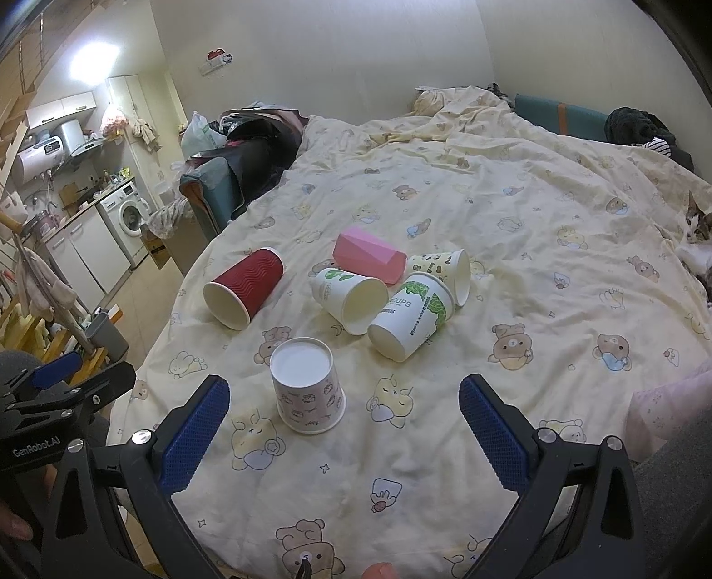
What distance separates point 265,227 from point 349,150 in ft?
2.279

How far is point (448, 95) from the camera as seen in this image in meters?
1.131

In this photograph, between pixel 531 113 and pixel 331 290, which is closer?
pixel 331 290

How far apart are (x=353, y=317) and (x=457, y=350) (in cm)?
12.4

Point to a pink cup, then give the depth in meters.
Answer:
(369, 259), 0.381 meters

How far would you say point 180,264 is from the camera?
971 millimetres

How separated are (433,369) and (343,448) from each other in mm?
120

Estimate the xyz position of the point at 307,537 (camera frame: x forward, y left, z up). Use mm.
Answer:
(154, 36, -196)

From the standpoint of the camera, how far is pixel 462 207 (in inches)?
19.03

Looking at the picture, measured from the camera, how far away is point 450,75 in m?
1.273

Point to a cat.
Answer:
(698, 232)

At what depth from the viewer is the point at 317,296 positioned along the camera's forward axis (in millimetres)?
347

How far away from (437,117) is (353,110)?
0.586 metres

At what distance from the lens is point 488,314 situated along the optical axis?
1.025 feet

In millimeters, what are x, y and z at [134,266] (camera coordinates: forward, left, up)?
(2051, 2113, 244)

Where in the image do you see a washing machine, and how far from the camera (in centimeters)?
(126, 218), 198.4 centimeters

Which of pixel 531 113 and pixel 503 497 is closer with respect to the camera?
pixel 503 497

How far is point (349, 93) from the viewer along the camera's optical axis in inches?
54.16

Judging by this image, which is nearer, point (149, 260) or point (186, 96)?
point (186, 96)

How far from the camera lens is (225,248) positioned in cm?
49.5

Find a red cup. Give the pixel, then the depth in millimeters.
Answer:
(244, 286), 361 millimeters
